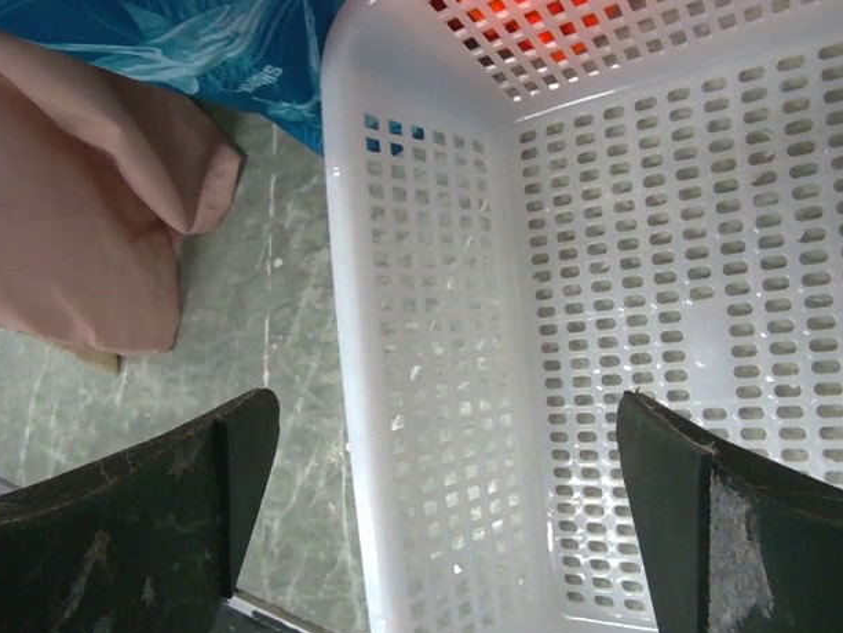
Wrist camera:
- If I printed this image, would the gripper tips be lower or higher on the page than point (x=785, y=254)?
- In the image, the gripper tips appear lower than point (x=785, y=254).
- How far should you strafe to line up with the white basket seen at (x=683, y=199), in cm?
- It's 11.0 cm right.
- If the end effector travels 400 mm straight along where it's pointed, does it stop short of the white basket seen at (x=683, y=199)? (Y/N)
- N.
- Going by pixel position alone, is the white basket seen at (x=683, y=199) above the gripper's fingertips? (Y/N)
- Y.
